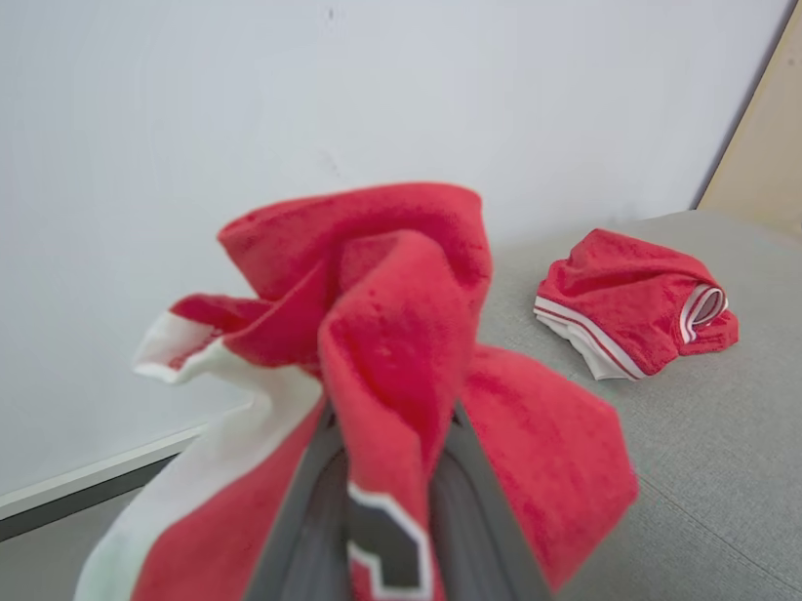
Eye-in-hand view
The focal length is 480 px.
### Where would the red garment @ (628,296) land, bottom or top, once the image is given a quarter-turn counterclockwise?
Top

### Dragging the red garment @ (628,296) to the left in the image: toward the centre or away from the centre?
Toward the centre

